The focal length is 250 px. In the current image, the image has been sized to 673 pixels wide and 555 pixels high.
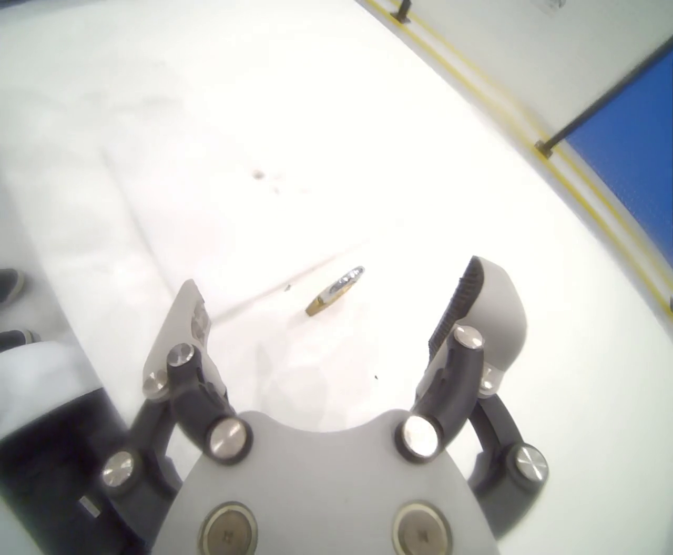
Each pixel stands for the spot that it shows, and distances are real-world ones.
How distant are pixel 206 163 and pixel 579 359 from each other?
473 mm

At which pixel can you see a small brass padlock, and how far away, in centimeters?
(329, 295), 19.5 centimeters

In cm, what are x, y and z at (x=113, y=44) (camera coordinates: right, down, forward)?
(-25.3, -25.8, 26.4)

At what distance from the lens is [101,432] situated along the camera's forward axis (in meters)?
0.16

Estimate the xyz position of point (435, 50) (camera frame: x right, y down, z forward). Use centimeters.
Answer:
(76.1, -158.0, 175.9)

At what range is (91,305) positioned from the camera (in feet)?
0.57

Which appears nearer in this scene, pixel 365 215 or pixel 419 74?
pixel 365 215

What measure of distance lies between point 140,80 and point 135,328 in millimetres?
263

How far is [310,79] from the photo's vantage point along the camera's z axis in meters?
0.33

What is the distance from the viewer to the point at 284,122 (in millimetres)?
290

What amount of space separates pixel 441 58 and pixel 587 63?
88.2 centimetres

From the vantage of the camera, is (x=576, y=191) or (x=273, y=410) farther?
(x=576, y=191)

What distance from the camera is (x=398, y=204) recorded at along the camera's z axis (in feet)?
0.96

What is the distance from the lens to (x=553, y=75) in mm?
1424

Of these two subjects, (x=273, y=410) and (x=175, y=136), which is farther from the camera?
(x=175, y=136)

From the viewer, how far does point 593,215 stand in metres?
1.51

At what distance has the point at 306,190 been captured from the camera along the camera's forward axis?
0.858 ft

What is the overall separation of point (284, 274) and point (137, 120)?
211mm
